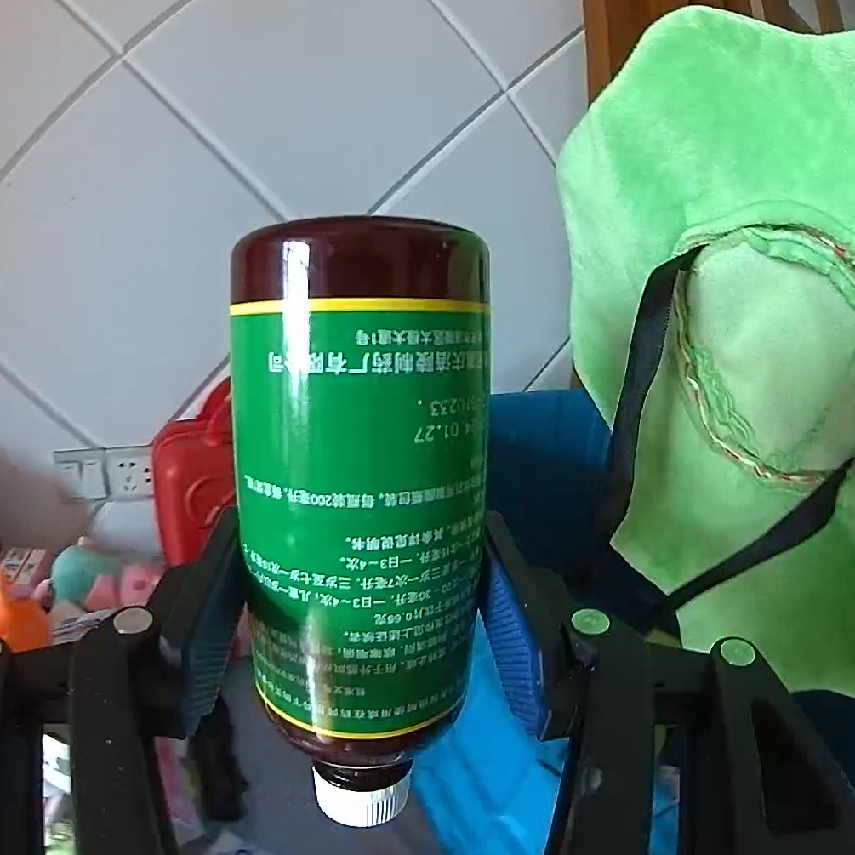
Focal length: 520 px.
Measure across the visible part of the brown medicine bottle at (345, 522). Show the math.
True span ≈ 4.6 cm
Endpoints: (239, 522), (485, 522)
Span in the image = 485 − 239 = 246 px
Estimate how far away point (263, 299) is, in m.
0.083
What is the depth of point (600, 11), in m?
0.618
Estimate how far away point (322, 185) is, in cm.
67.6
